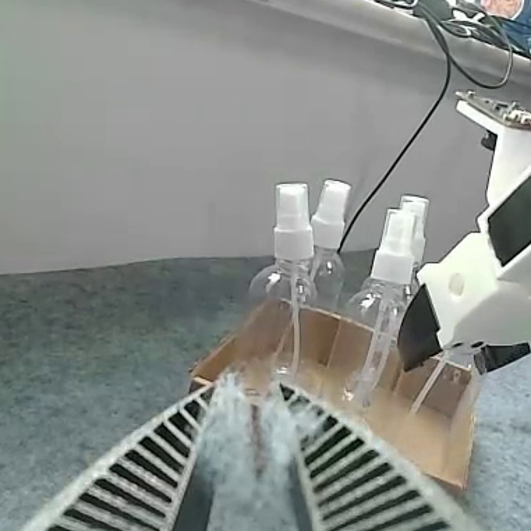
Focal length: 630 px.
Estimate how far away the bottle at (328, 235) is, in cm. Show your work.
True span ≈ 8.4 cm
Edges: (323, 308), (333, 180)
Span in pixels = √((333 − 323)² + (308 − 180)²) = 128 px
Distance from the camera = focal length × true span / span in pixels = 630 × 8.4 / 128 = 41.3 cm
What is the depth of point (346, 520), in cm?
9.6
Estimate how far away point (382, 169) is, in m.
0.718
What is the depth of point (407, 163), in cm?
72.7
